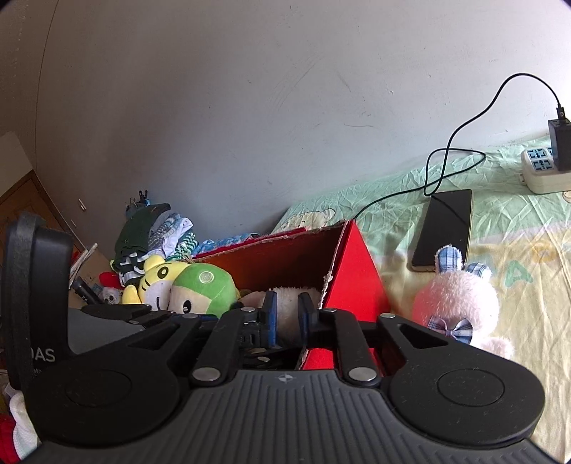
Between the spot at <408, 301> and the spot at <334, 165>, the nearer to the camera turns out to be the spot at <408, 301>.
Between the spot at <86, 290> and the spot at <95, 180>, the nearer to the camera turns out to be the spot at <86, 290>.
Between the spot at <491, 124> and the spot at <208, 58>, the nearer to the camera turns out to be the spot at <491, 124>.
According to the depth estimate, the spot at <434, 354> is 6 cm from the camera.
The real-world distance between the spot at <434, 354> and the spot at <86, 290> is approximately 113 cm.
